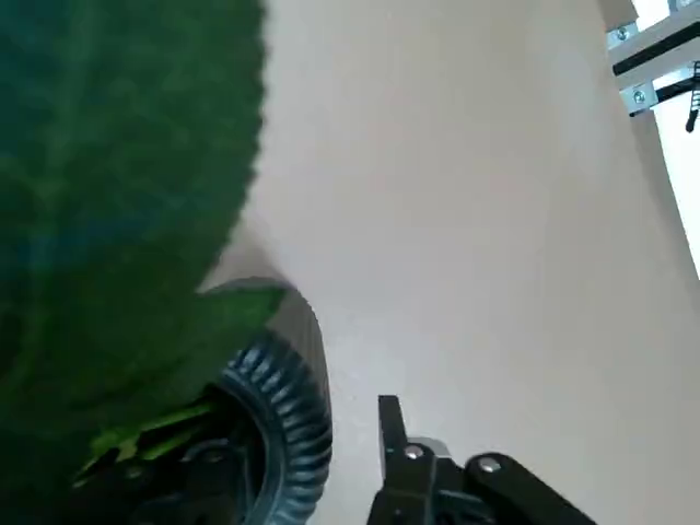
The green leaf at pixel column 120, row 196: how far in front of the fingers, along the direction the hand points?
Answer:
Roughly 110 millimetres ahead of the tips.
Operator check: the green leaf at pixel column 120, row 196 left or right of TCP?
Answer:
Looks like left.
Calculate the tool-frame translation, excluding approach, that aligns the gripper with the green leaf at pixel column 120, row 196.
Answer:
Shift 132 millimetres left and 84 millimetres up.
